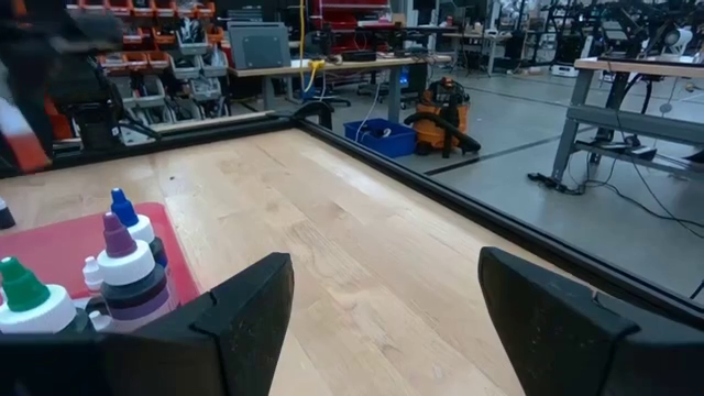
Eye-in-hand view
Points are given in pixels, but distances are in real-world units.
[INFO] point x=139, y=52 to point x=410, y=120 dist: 71.2 inches
[INFO] point x=410, y=120 observed depth: 107.6 inches
[INFO] point x=24, y=111 distance from lens: 9.6 inches
[INFO] sensor-to-point x=209, y=274 distance: 13.3 inches
[INFO] est. distance point x=591, y=205 to point x=24, y=111: 92.4 inches
